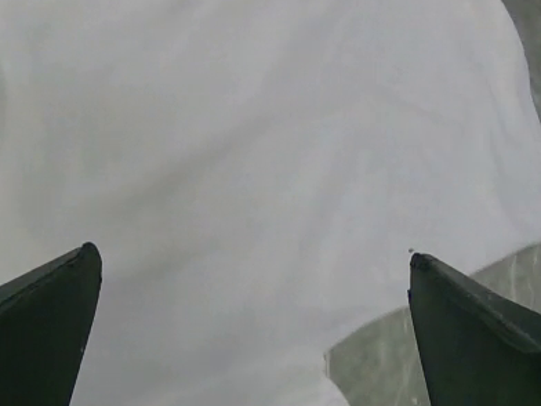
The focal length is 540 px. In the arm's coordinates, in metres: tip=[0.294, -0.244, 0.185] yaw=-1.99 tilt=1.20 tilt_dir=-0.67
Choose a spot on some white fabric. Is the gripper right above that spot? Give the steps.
White fabric: pixel (243, 76)
Where the gripper would land: (87, 293)
Error right in the image ≈ 0.090 m
Error up in the image ≈ 0.152 m
Image right, in the arm's axes = (cos(yaw), sin(yaw)) = (cos(-1.99), sin(-1.99)) = (-0.407, -0.913)
Image up, in the arm's axes = (-sin(yaw), cos(yaw)) = (0.913, -0.407)
Move = error right * image right + error up * image up = 0.090 * (-0.407, -0.913) + 0.152 * (0.913, -0.407) = (0.102, -0.144) m
New position = tip + move = (0.294, -0.244) + (0.102, -0.144) = (0.396, -0.388) m
Distance to move = sqrt(0.102^2 + (-0.144)^2) = 0.176 m
Lined up (within 0.02 m)? 0.176 >= 0.02, so no
